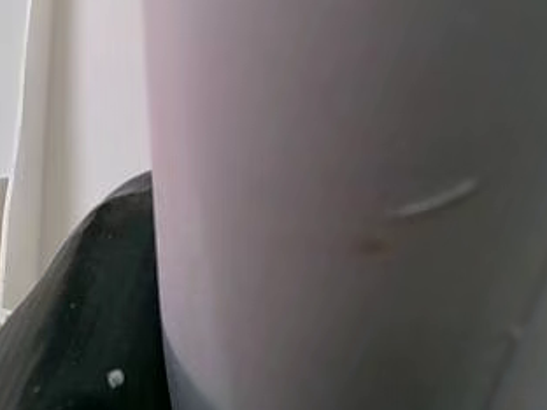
* **spatial distance point 395,95 to point 65,274 (mm):** 34
* **point 391,39 → point 342,107 length (mm):** 6
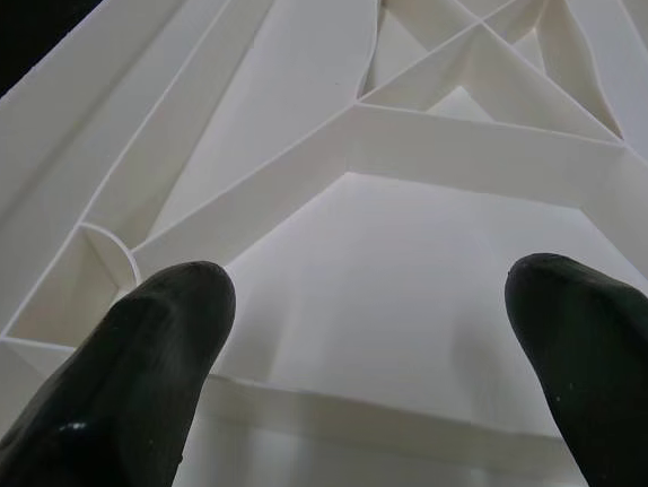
* **spatial distance point 128,81 to point 269,306 (mm):** 122
* **point 378,418 → point 190,328 length (mm):** 65
